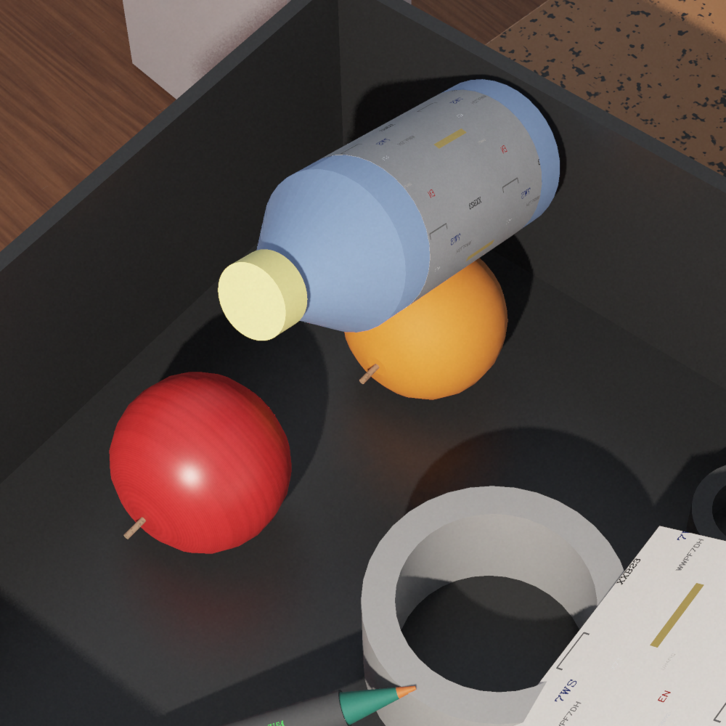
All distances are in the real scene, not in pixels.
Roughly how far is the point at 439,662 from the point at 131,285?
0.675 feet

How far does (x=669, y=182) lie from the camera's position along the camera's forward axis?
78.5 centimetres

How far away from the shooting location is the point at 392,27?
0.838 meters

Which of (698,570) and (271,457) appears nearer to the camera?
(698,570)

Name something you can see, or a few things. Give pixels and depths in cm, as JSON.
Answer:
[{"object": "bottle", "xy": [395, 213], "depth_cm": 71.8}]

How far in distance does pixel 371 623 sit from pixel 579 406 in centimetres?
16.5

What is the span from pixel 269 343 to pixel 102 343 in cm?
7.7

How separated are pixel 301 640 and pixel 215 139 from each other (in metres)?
0.212

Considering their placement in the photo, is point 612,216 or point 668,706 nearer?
point 668,706

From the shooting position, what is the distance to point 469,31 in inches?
89.03

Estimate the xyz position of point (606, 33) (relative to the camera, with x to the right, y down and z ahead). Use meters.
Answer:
(0.122, -0.165, 0.987)

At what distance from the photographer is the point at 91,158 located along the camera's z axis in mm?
2157

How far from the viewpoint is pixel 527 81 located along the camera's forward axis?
803 millimetres

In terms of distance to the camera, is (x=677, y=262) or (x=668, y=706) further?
(x=677, y=262)

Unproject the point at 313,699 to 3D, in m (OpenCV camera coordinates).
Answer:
(-0.018, 0.123, 0.724)

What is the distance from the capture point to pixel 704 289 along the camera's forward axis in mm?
817

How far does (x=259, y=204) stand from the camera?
890mm

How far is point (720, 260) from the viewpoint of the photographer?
2.615 ft
